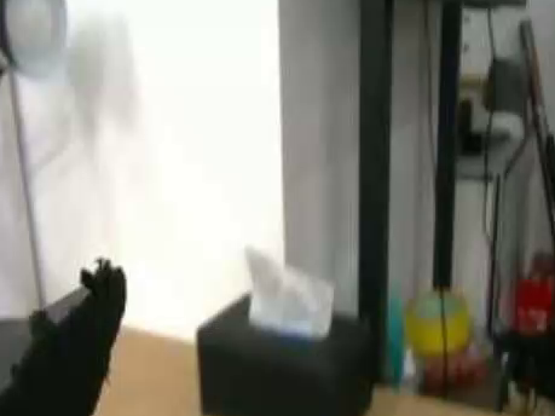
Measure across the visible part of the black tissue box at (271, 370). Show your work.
Real size ≈ 22.7 cm
Edge pixels: (199, 356), (372, 391)
Apparent size = √((372 − 199)² + (391 − 356)²) = 177 px
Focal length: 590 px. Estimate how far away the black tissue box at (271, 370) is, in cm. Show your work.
Distance from the camera = focal length × real size / apparent size = 590 × 22.7 / 177 = 75.7 cm
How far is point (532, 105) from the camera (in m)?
2.521
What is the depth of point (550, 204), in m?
2.635
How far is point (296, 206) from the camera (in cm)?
88.6
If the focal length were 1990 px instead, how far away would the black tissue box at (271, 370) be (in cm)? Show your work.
Distance from the camera = focal length × real size / apparent size = 1990 × 22.7 / 177 = 255.2 cm
